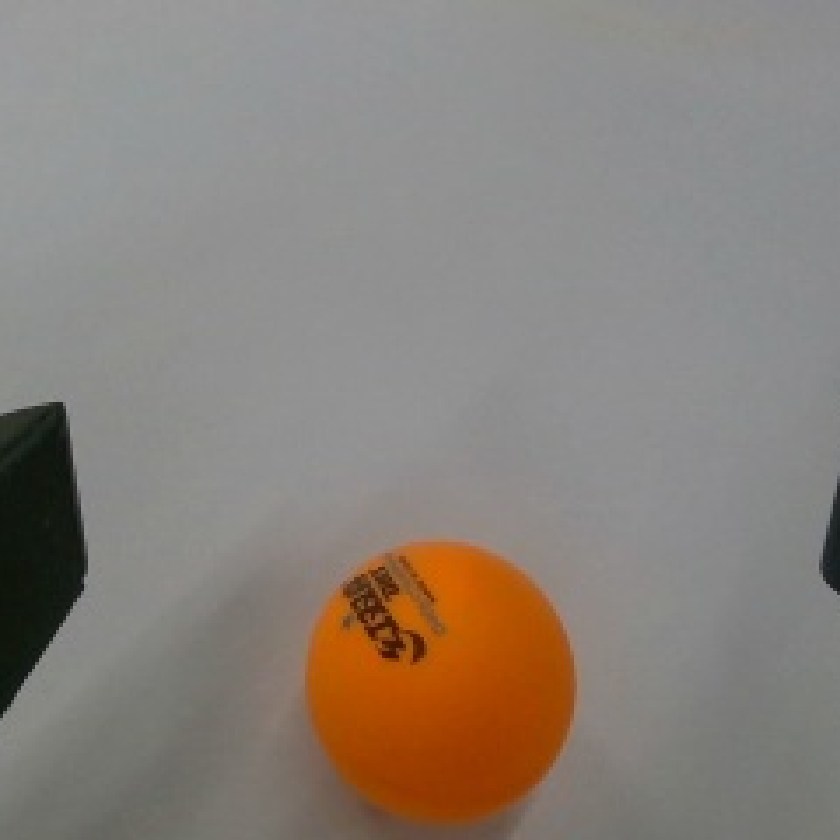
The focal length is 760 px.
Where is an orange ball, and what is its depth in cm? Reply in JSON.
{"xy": [439, 680], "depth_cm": 9.8}
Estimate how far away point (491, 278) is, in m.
0.190
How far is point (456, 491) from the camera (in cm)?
15.7
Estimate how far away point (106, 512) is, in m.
0.144
